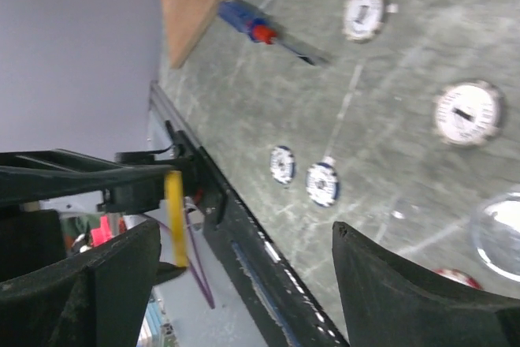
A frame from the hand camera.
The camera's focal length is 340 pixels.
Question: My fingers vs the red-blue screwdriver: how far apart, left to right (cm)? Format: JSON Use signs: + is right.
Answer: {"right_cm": -2.0}

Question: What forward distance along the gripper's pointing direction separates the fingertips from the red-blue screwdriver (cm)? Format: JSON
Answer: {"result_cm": 30.8}

